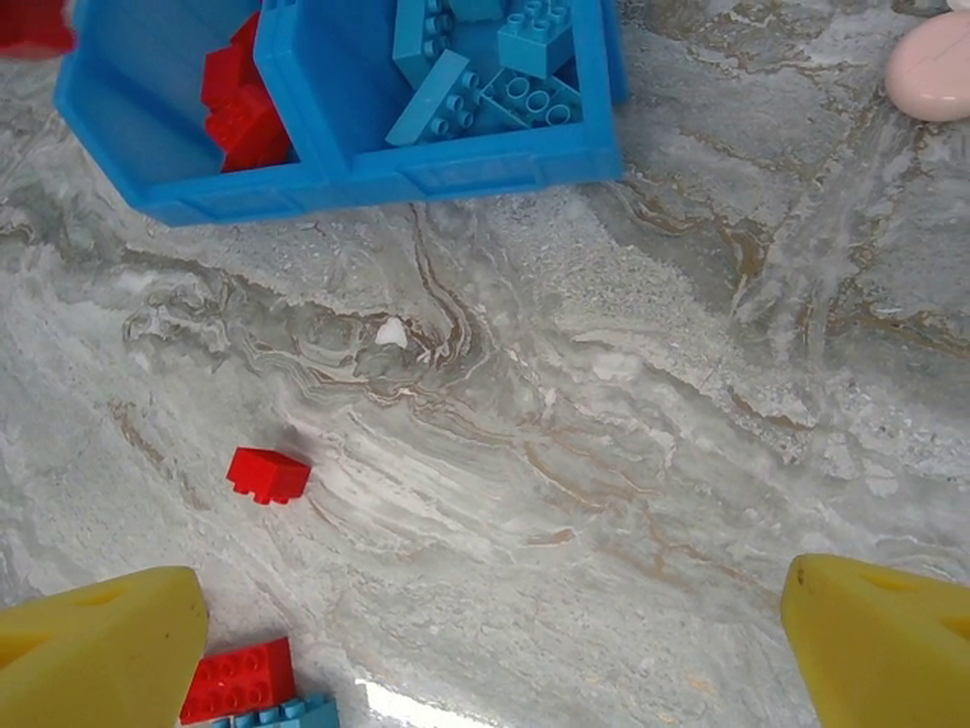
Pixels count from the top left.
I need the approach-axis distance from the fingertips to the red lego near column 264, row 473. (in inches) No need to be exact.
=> Roughly 8 inches.
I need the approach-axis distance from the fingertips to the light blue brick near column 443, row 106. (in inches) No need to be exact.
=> Roughly 12 inches.
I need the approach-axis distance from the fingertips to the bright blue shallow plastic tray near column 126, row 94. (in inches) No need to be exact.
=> Roughly 13 inches.
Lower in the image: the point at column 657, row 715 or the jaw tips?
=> In the image, the point at column 657, row 715 appears lower than the jaw tips.
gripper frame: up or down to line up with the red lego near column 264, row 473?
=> In the gripper's frame, the vertical direction toward the red lego near column 264, row 473 is down.
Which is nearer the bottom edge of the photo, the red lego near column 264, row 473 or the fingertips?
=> The fingertips are closer to the bottom edge than the red lego near column 264, row 473.
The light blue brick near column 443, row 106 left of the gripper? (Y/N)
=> Y
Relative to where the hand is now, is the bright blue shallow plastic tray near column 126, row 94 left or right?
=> It's left for the bright blue shallow plastic tray near column 126, row 94.
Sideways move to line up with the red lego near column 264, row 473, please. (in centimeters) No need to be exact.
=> 12 centimeters left, approximately.
